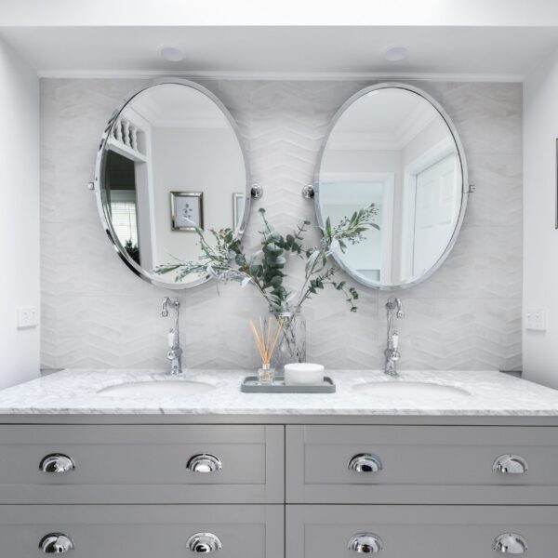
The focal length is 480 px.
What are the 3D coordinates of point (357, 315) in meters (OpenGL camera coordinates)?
(0.33, -0.15, -2.01)

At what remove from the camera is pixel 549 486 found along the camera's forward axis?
1.41 meters

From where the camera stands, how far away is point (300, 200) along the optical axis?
2006 mm

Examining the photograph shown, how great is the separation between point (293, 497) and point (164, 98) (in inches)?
62.2

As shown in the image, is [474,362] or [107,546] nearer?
[107,546]

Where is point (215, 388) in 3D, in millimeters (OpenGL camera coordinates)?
(-229, -393, -1715)

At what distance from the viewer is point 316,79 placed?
2.01 meters

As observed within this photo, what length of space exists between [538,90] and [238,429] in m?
1.72

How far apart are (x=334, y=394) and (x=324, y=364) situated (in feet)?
1.39

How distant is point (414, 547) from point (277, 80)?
1.78m

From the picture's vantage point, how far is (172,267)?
194 centimetres

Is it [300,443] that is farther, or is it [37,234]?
[37,234]

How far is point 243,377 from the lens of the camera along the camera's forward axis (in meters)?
1.85

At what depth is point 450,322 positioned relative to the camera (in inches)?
79.3

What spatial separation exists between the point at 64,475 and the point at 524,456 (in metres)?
1.36

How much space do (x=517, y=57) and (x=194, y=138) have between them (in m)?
1.31

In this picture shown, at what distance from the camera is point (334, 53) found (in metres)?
1.84

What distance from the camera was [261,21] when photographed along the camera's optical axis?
5.42 feet

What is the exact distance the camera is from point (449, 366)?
6.61 feet

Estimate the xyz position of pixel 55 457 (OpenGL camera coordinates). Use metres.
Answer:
(-0.66, -0.53, -1.41)
